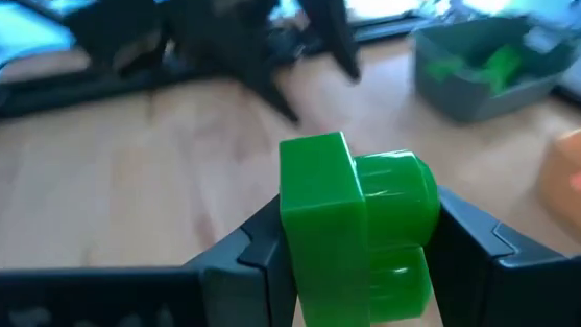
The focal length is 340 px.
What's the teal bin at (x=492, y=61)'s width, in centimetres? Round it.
22 cm
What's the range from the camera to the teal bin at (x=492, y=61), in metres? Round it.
0.50 m
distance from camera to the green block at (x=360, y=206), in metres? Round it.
0.07 m
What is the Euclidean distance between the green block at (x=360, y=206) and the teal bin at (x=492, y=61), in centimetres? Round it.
50 cm
